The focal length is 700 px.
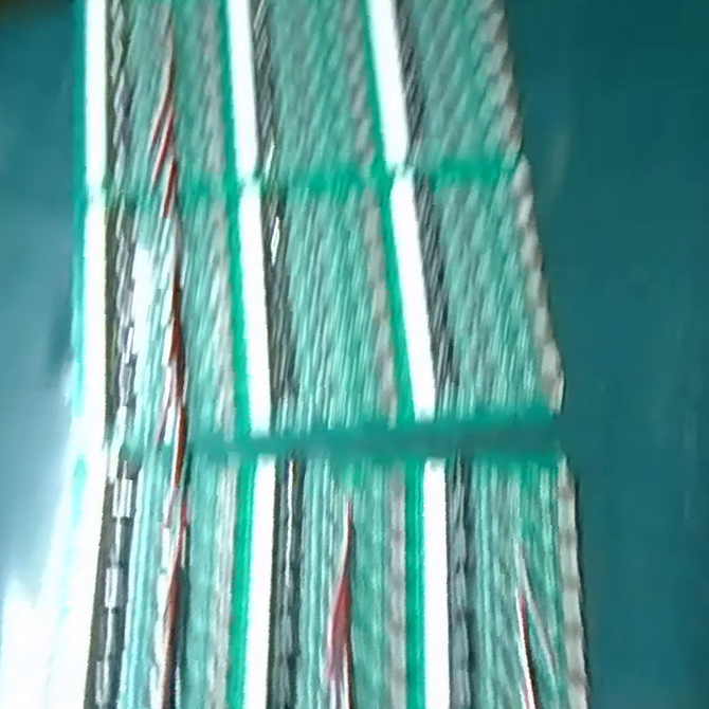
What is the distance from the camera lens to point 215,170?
0.966 ft

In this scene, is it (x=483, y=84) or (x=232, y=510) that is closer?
(x=232, y=510)

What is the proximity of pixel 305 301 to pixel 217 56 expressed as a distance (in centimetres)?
12.1

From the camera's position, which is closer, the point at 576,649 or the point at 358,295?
the point at 576,649

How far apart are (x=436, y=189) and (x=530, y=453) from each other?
114 millimetres

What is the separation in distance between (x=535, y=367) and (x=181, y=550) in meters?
0.153

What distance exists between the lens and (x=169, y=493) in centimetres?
26.4

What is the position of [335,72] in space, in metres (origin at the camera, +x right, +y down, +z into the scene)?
(-0.008, -0.124, 0.308)

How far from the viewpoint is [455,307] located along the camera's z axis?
283 millimetres

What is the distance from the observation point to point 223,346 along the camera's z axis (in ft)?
0.911

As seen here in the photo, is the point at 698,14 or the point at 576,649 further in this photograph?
the point at 698,14

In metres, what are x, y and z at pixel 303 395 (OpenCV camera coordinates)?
(-0.020, 0.016, 0.273)

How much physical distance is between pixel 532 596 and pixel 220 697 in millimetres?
117

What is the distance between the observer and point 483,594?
0.255 meters

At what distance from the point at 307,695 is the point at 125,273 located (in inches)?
6.89

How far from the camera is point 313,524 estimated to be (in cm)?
26.2

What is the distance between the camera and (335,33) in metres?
0.312

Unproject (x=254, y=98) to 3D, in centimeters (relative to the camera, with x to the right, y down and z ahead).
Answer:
(-4.3, -11.0, 30.2)

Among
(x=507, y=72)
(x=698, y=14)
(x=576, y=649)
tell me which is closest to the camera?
(x=576, y=649)

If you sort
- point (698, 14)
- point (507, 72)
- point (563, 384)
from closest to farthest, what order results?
point (563, 384) < point (507, 72) < point (698, 14)

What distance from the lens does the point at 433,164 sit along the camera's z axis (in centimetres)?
29.5

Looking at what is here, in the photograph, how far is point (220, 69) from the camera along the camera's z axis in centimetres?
30.7

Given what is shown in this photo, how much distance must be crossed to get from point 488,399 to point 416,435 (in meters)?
0.033
